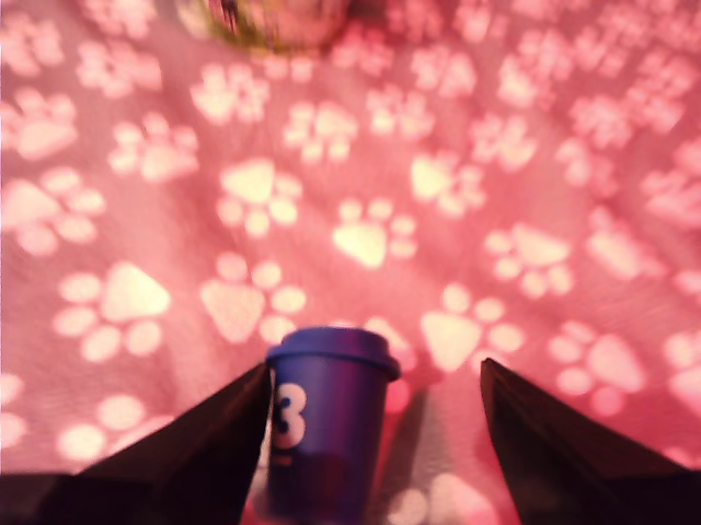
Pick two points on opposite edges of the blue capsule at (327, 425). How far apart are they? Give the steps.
Physical size ≈ 2.5 cm
Edge pixels: (271, 425), (381, 426)
Apparent size = √((381 - 271)² + (426 - 425)²) = 110 px
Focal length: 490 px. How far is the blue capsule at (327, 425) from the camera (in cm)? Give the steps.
Depth = focal length × physical size / apparent size = 490 × 2.5 / 110 = 11.1 cm
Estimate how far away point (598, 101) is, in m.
0.23
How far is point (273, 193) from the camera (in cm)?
17.4
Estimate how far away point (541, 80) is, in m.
0.23
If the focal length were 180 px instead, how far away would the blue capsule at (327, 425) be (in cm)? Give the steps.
Depth = focal length × physical size / apparent size = 180 × 2.5 / 110 = 4.1 cm
